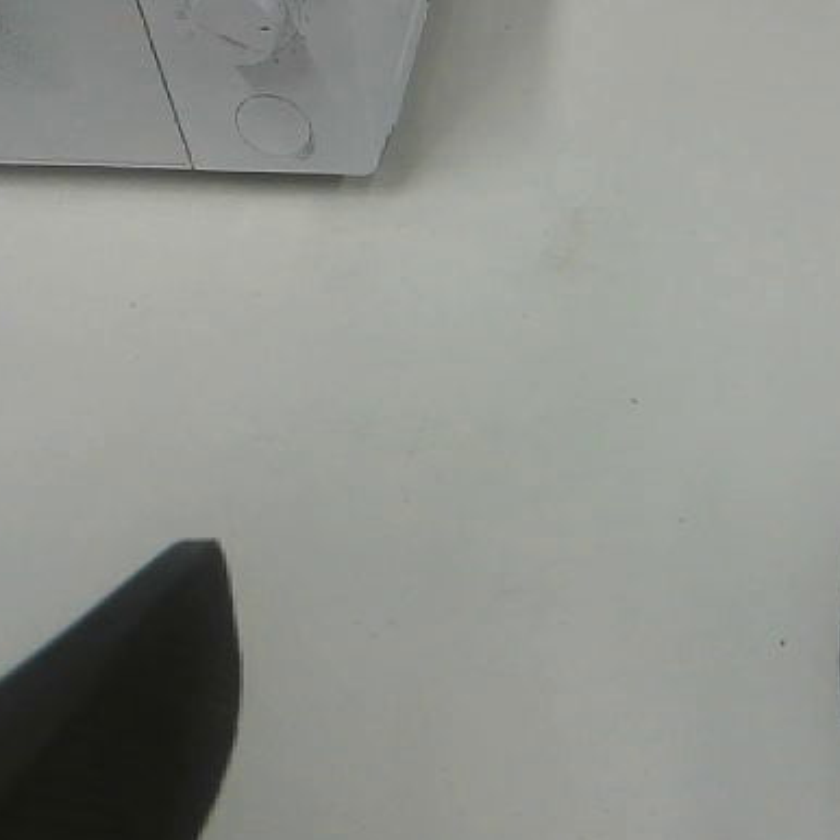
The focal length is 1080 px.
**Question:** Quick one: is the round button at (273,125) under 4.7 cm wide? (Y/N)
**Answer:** Y

